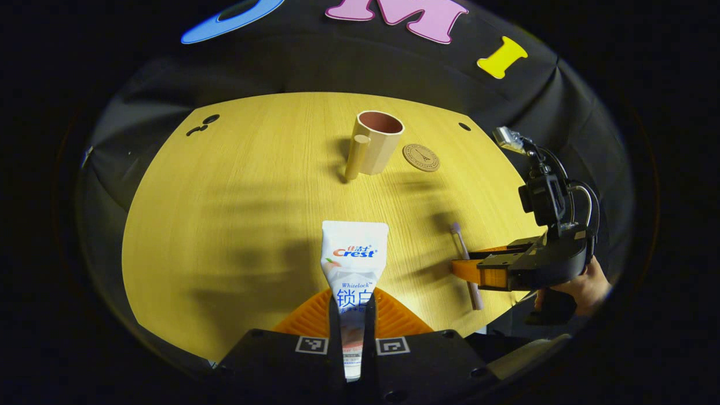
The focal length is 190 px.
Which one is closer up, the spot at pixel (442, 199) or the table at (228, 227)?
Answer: The table at (228, 227).
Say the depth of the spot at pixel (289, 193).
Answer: Roughly 11.3in.
